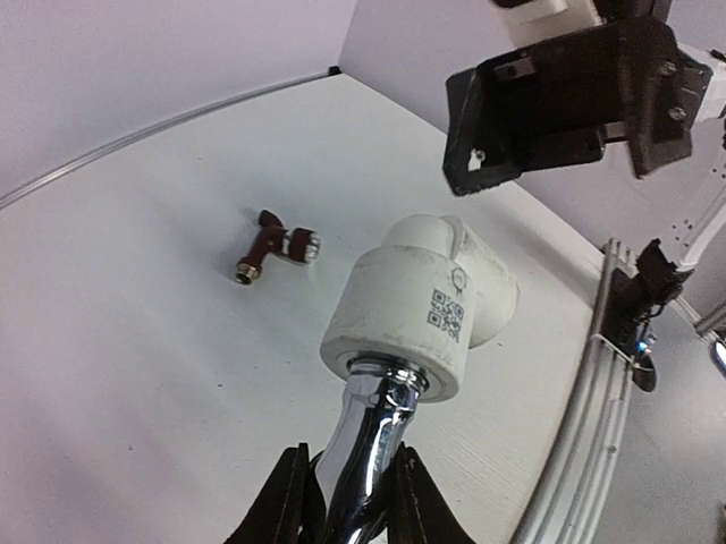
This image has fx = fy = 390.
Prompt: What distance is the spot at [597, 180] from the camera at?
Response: Approximately 64.1 cm.

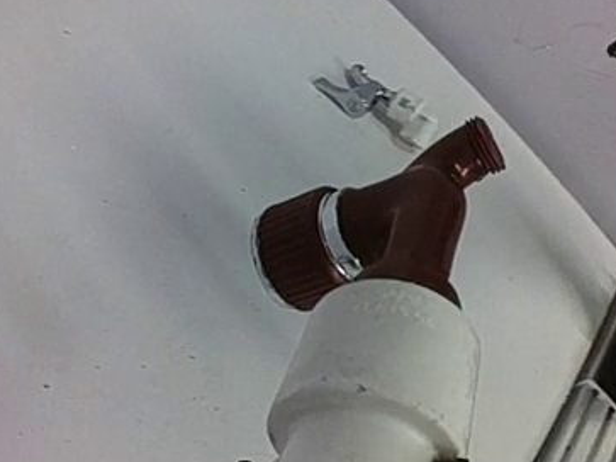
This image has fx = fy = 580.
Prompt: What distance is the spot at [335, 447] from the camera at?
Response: Approximately 8.4 cm.

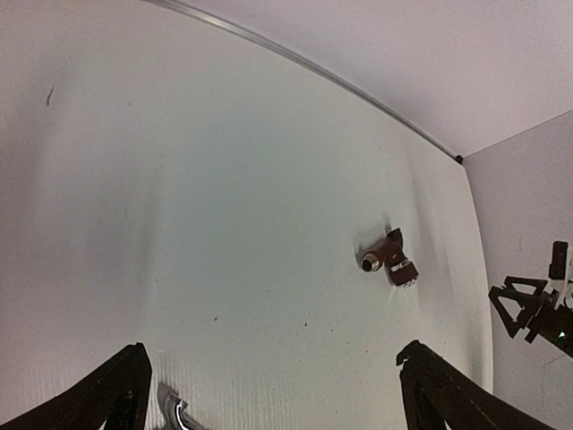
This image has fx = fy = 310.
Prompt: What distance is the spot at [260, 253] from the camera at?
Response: Approximately 30.7 cm.

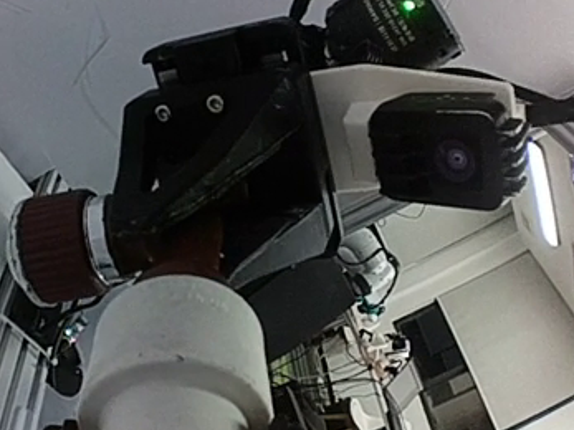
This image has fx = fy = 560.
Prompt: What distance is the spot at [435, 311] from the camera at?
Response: Approximately 632.4 cm.

